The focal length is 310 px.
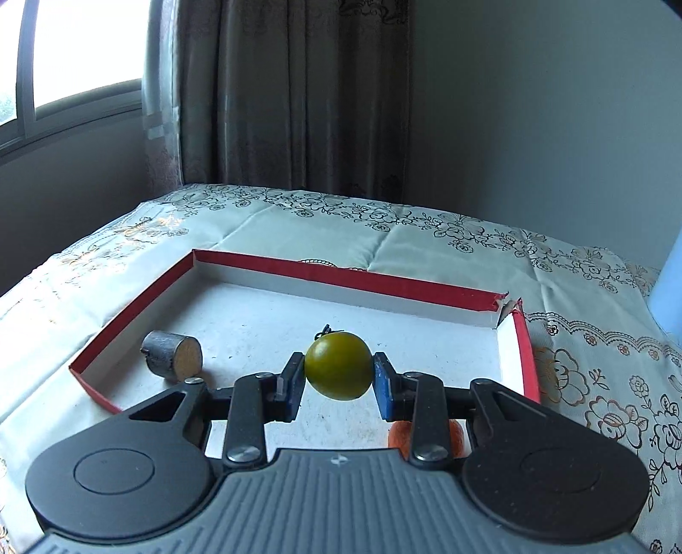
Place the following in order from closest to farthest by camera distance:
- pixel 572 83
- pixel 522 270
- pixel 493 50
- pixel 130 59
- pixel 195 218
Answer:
1. pixel 522 270
2. pixel 195 218
3. pixel 130 59
4. pixel 572 83
5. pixel 493 50

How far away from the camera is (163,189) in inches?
27.26

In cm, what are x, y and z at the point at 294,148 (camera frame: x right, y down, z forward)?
(-12.2, -37.7, 82.9)

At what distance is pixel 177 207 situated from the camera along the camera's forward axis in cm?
50.8

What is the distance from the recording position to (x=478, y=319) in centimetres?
26.6

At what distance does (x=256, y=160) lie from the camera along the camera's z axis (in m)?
0.761

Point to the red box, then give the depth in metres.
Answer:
[426, 287], 0.271 metres

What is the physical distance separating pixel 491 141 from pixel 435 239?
0.754 metres

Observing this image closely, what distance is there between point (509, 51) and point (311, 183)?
31.93 inches

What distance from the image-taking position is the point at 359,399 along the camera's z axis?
0.211 metres

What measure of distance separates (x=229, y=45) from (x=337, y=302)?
2.161ft

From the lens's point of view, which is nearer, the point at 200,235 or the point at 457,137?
the point at 200,235

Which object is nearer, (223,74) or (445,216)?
(445,216)

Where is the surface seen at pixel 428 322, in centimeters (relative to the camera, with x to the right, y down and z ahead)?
(8.0, 3.4, 27.4)

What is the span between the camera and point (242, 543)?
0.112ft

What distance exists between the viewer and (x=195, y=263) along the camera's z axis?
31.6cm

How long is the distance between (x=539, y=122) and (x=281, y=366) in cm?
103.4

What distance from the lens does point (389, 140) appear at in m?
1.141
